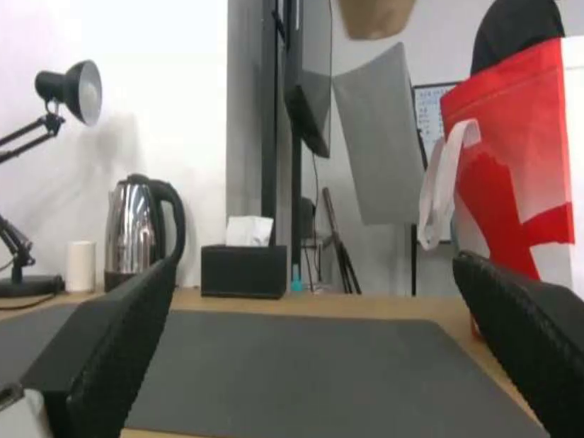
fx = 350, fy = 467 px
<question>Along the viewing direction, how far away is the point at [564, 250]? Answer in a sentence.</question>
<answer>Measured from the camera, the point at [564, 250] is 0.341 m away.</answer>
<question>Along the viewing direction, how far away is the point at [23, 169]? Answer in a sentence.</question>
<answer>Measured from the camera, the point at [23, 169] is 1.074 m away.</answer>
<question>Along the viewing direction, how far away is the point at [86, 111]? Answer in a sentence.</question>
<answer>Measured from the camera, the point at [86, 111] is 0.835 m away.</answer>
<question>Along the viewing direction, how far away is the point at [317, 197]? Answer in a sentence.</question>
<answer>Measured from the camera, the point at [317, 197] is 2.863 m away.</answer>
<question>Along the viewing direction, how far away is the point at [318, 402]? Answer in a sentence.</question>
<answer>Measured from the camera, the point at [318, 402] is 0.358 m away.</answer>
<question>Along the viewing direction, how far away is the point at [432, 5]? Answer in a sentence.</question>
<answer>Measured from the camera, the point at [432, 5] is 2.882 m away.</answer>
